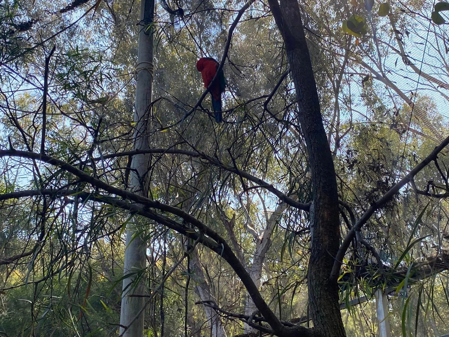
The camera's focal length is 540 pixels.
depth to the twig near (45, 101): 2.37 m
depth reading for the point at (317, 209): 2.60 m
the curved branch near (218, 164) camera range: 2.74 m
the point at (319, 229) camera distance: 2.58 m
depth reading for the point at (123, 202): 2.47 m
